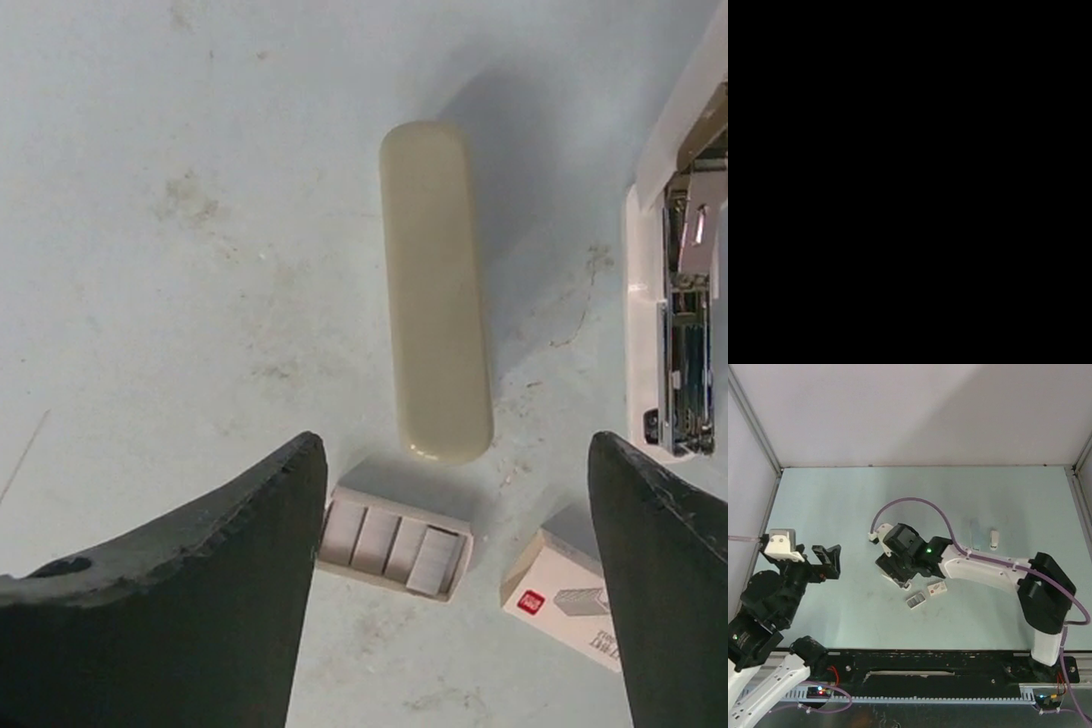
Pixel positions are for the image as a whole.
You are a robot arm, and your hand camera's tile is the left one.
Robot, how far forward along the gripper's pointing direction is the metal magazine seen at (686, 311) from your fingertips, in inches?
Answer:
Close to 2.9 inches.
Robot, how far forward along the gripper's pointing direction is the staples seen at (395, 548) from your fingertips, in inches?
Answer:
Close to 0.9 inches.
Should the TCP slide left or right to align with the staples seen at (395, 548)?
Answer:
It's left for the staples seen at (395, 548).
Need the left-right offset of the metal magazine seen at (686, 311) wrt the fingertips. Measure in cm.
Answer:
For the metal magazine seen at (686, 311): 7.8 centimetres to the right.
